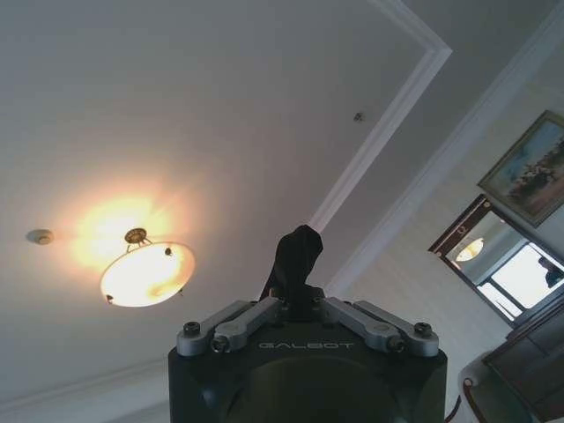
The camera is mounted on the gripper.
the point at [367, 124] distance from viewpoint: 108.5 in
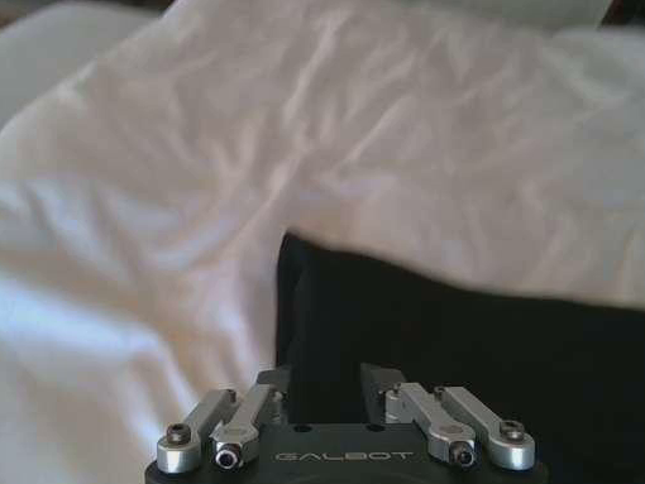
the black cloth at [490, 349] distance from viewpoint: 14.8 in
